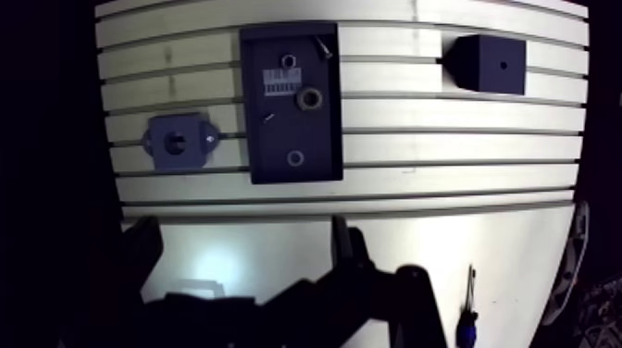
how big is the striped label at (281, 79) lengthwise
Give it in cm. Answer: Roughly 4.9 cm
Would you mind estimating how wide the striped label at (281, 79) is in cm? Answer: Roughly 3.4 cm
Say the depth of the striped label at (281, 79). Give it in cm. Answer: Roughly 45.8 cm
